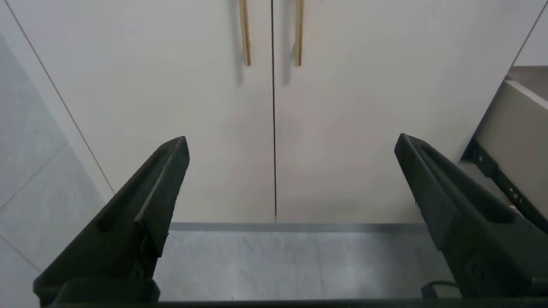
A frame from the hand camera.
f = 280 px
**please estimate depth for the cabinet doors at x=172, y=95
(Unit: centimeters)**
53.1 centimeters or so.

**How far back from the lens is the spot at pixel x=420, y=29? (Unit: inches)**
Looks like 17.7 inches.

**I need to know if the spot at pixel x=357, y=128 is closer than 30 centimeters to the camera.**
No.

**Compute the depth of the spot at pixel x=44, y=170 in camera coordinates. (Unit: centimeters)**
About 55.3 centimeters from the camera.

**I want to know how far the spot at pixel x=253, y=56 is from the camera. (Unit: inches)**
Close to 18.9 inches.

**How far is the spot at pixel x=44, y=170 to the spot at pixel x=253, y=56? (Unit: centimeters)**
Looks like 46.7 centimeters.

